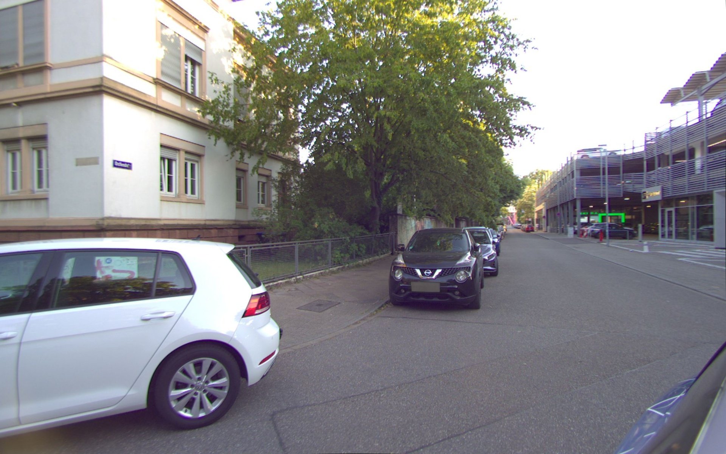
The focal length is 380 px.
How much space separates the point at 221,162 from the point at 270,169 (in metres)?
4.93

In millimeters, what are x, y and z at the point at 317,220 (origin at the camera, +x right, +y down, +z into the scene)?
(-1363, -79, 12487)

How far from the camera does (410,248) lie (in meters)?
8.06

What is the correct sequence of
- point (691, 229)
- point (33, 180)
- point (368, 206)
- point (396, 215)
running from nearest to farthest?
point (33, 180), point (368, 206), point (396, 215), point (691, 229)

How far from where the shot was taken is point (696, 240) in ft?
83.9

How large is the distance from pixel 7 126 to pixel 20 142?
573mm

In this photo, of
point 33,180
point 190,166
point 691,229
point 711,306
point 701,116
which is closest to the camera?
point 711,306

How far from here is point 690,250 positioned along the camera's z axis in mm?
19177

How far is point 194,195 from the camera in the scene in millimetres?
13410

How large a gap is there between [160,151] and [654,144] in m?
35.2

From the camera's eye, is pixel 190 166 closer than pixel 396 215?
Yes

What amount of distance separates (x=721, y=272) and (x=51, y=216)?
782 inches

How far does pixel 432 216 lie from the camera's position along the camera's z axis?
2845 centimetres

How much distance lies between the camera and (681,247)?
20962 mm

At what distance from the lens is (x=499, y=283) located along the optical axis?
1006 cm

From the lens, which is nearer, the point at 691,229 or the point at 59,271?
the point at 59,271

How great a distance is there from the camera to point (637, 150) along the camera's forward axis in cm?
3738

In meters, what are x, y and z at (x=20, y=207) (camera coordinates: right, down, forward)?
(-9.70, -0.41, 10.79)

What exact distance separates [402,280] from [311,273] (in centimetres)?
435

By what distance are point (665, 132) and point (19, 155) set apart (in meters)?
40.2

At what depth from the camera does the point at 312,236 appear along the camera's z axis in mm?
12747

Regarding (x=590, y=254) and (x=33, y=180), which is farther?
(x=590, y=254)

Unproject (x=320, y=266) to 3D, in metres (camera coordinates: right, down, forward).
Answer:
(-1.17, 1.31, 11.72)
